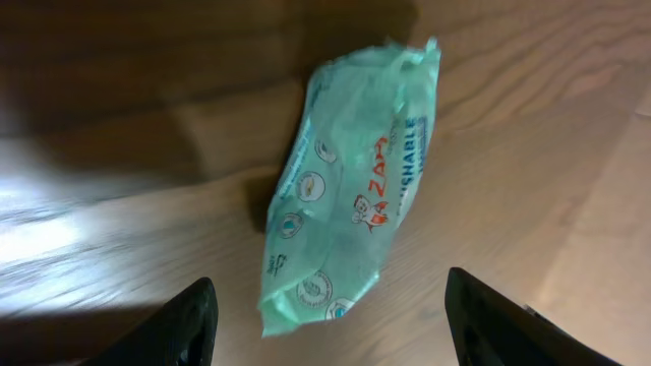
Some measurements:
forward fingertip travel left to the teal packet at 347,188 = 4 cm.
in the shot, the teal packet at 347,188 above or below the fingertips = Above.
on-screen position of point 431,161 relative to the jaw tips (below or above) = Above.
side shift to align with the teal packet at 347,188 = 1 cm to the right.
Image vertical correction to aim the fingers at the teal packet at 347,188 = Up.
